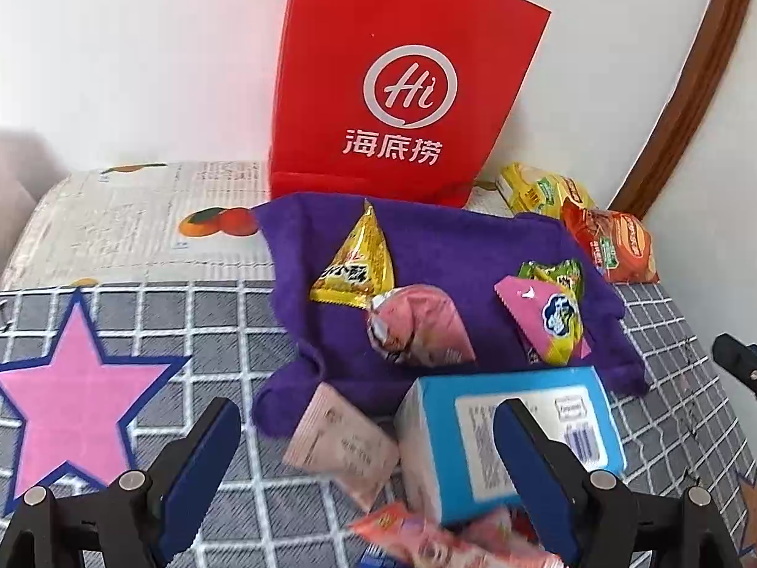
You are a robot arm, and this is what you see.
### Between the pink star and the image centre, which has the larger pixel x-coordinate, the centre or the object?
The centre

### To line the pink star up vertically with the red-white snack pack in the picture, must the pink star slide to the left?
No

